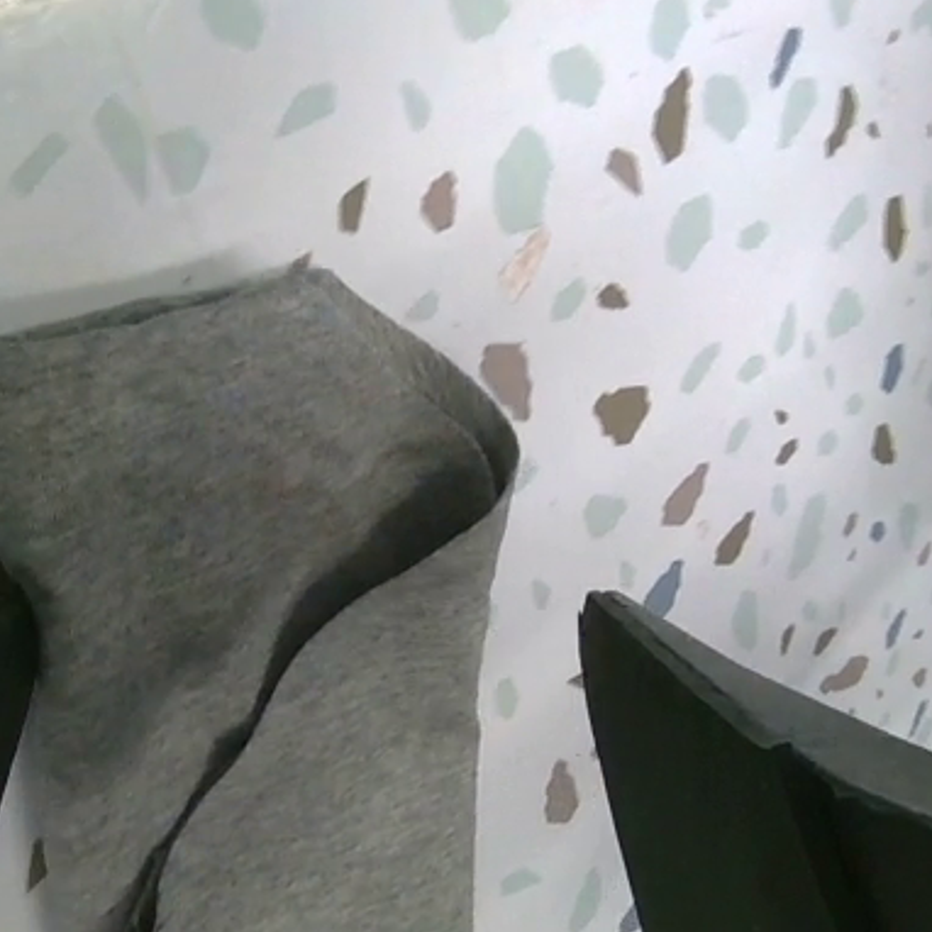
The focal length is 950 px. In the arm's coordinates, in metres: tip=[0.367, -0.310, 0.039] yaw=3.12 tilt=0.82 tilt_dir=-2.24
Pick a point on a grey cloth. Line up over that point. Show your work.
Grey cloth: at (240, 486)
Going straight down, the gripper lands at: (243, 570)
Error right in the picture ≈ 0.000 m
Error up in the picture ≈ 0.016 m
Picture right, in the arm's axes = (cos(yaw), sin(yaw)) = (cos(3.12), sin(3.12)) = (-1.000, 0.022)
Picture up, in the arm's axes = (-sin(yaw), cos(yaw)) = (-0.022, -1.000)
Move = error right * picture right + error up * picture up = 0.000 * (-1.000, 0.022) + 0.016 * (-0.022, -1.000) = (0.000, -0.016) m
Goal = tip + move = (0.367, -0.310) + (0.000, -0.016) = (0.367, -0.326) m
Length of the move = sqrt(0.000^2 + (-0.016)^2) = 0.016 m
Lined up already (within 0.02 m)? 0.016 < 0.02, so yes
